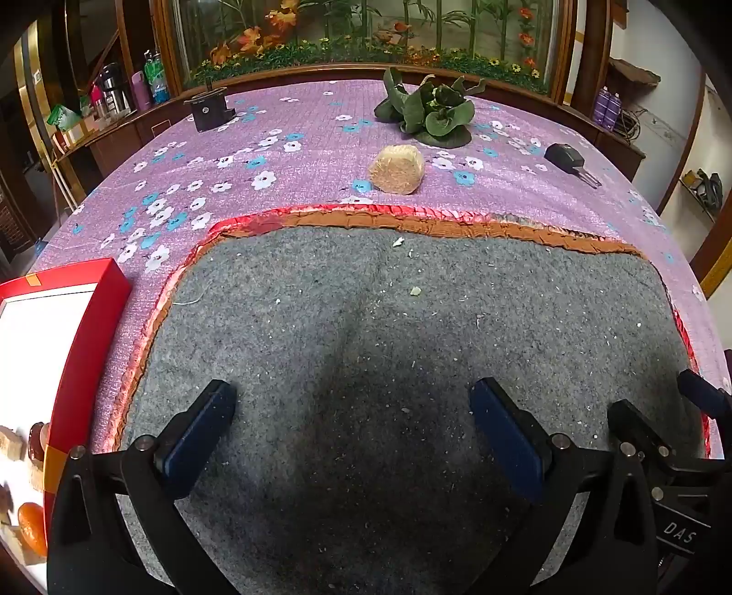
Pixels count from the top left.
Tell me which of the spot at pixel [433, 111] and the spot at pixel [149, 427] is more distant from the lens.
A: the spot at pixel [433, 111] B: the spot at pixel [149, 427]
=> A: the spot at pixel [433, 111]
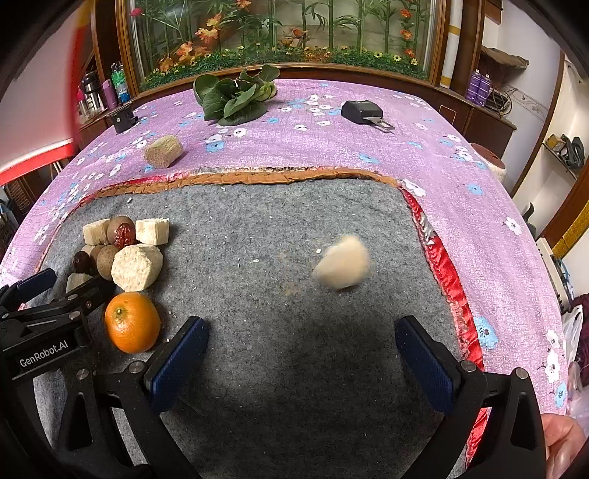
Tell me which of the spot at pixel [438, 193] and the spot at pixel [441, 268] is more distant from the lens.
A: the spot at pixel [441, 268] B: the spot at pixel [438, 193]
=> B: the spot at pixel [438, 193]
